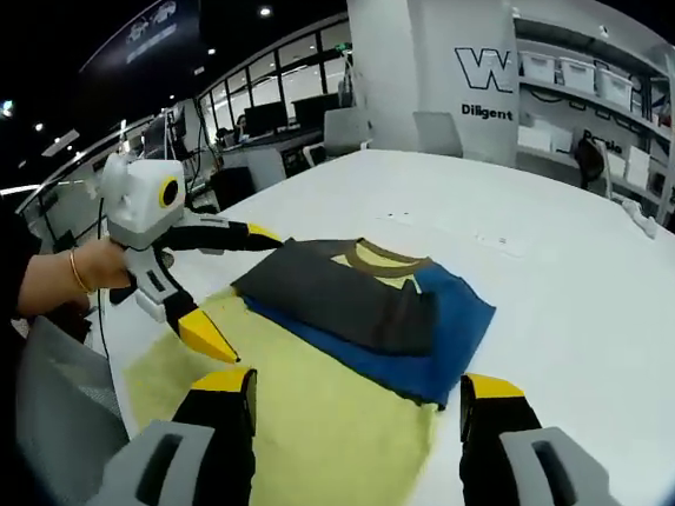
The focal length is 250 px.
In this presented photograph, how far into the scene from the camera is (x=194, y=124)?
519.5 cm

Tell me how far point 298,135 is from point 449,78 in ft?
5.380

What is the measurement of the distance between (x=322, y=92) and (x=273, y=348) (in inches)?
157.74

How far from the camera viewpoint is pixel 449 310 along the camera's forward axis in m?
0.267

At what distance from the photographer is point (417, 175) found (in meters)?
0.703

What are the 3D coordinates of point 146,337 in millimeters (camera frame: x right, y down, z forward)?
(-313, 132, 298)

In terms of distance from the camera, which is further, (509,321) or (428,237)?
(428,237)

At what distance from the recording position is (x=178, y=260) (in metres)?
0.490

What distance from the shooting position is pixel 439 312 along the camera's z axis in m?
0.268

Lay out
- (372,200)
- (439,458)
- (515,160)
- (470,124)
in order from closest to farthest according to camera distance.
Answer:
(439,458), (372,200), (515,160), (470,124)

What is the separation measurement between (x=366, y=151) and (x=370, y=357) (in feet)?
3.432

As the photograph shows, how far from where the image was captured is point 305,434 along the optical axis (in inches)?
7.01

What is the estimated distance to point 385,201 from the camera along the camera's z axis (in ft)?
1.857

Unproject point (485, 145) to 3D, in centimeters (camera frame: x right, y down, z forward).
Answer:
(146.3, -110.0, 199.8)

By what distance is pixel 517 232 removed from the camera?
38.9cm

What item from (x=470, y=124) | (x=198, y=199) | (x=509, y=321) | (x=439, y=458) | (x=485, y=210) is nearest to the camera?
(x=439, y=458)

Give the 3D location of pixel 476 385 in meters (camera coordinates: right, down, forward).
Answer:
(0.056, 0.054, 0.079)

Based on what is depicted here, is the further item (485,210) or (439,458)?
(485,210)

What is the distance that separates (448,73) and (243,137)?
2.366 metres

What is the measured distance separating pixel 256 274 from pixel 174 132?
3122 millimetres

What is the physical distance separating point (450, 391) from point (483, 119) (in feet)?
8.529

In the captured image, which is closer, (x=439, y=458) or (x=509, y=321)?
(x=439, y=458)

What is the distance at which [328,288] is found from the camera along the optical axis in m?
0.334
